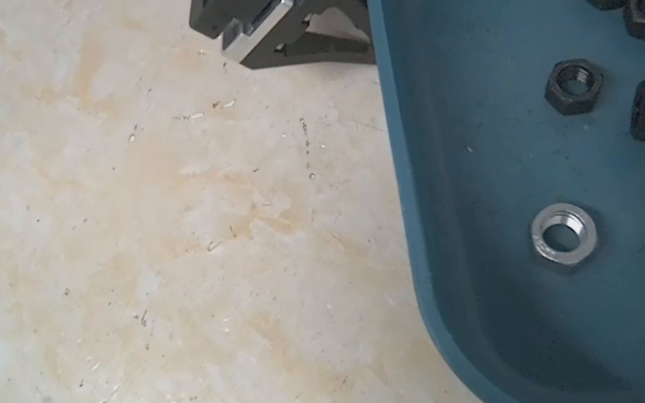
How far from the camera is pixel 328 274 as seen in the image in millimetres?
265

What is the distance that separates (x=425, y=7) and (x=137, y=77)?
17.9 cm

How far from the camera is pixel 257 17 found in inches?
9.59

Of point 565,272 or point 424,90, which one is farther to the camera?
point 424,90

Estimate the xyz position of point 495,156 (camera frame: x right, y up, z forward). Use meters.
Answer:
(0.078, 0.020, 0.260)

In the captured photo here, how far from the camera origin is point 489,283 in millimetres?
243

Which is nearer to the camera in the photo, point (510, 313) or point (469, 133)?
point (510, 313)

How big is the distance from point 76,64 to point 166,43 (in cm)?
6.9

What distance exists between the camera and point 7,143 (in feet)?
1.151

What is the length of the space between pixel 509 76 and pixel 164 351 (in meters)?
0.208

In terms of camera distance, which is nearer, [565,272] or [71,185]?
[565,272]

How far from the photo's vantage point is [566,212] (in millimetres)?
236

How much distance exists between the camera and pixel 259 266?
27.6 centimetres

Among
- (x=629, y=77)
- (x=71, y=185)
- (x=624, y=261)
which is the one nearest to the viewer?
(x=624, y=261)

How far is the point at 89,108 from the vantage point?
0.342m

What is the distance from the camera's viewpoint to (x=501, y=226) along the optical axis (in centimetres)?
24.9

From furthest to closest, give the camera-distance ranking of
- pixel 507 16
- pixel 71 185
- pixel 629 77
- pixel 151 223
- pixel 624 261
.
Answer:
pixel 71 185
pixel 151 223
pixel 507 16
pixel 629 77
pixel 624 261

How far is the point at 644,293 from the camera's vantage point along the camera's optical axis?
22.7 centimetres

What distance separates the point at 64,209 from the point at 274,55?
16.0 cm

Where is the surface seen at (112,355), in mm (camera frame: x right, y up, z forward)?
(-107, -72, 282)

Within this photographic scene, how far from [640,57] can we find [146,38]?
27.5 cm

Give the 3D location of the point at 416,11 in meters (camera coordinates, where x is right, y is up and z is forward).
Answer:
(0.049, 0.094, 0.290)

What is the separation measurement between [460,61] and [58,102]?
0.254 meters
